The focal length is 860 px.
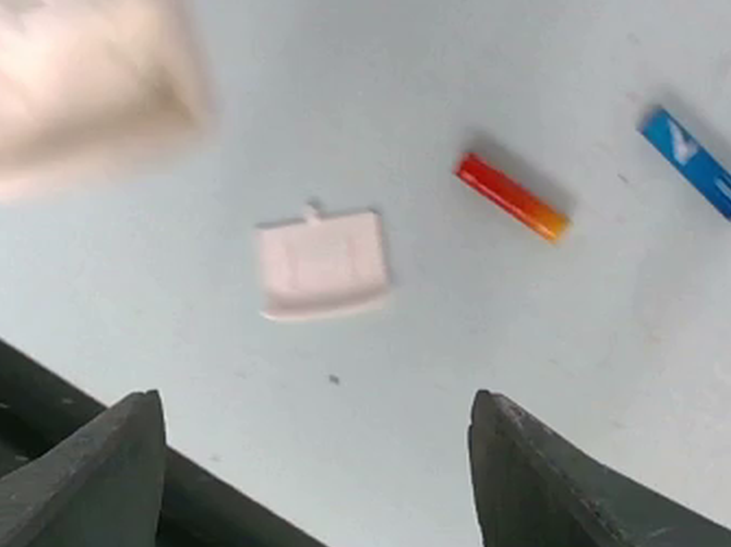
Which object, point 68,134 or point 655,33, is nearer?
point 68,134

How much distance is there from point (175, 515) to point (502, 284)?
0.562ft

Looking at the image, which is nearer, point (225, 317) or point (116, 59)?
point (116, 59)

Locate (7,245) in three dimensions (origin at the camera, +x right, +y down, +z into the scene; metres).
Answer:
(-0.153, -0.012, 0.358)

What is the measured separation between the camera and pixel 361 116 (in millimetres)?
314

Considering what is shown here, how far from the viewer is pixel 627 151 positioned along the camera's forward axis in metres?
0.293

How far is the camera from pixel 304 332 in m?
0.328

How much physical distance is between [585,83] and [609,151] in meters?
0.024

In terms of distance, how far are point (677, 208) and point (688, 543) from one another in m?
0.226

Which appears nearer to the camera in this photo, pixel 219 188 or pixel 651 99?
pixel 651 99

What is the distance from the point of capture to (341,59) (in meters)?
0.314

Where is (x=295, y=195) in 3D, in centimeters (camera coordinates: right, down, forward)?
(-2.7, -2.9, 32.4)

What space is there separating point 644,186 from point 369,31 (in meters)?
0.110

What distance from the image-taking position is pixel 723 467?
0.964 feet

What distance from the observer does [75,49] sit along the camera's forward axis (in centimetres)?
14.4

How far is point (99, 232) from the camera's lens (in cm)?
34.7

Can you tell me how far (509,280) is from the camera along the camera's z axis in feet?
1.005
